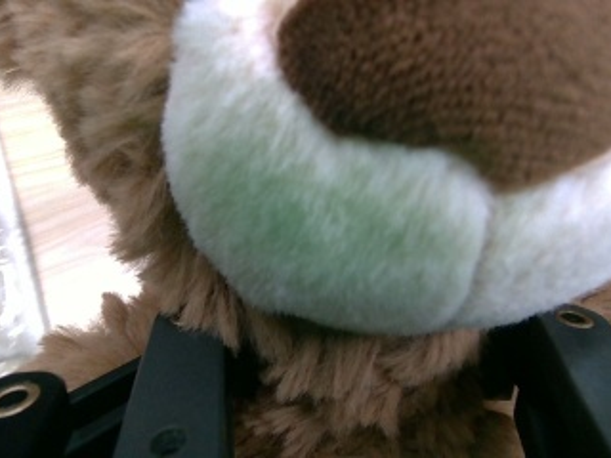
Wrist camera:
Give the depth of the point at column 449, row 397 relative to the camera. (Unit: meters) 0.075 m, roughly.
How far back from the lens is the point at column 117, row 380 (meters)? About 0.071 m.
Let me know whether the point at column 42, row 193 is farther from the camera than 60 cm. Nope.
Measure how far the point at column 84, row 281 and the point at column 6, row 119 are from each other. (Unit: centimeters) About 14.6 cm apart.
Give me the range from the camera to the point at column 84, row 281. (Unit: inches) Depth: 9.9 in.
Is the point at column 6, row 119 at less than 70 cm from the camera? Yep.
